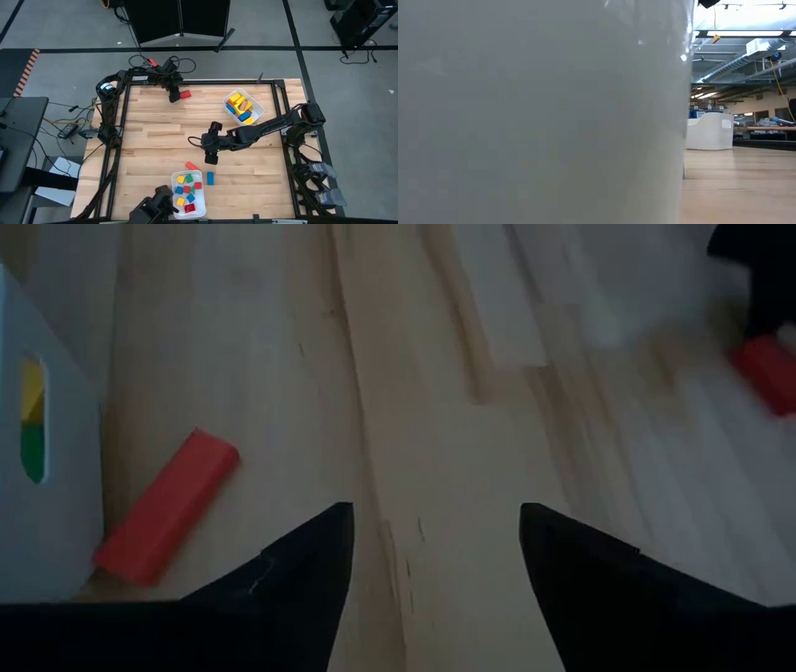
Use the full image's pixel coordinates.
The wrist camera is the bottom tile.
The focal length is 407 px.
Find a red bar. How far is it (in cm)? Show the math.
Location: (164, 505)
Opposite edges: (144, 492), (195, 526)
Apparent size = √((195 − 144)² + (526 − 492)²) = 61 px
Physical size ≈ 2.8 cm
Distance from the camera = focal length × physical size ÷ apparent size = 407 × 2.8 ÷ 61 = 18.7 cm
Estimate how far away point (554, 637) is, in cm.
8.8
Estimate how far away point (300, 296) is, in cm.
26.8
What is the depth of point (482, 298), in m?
0.29
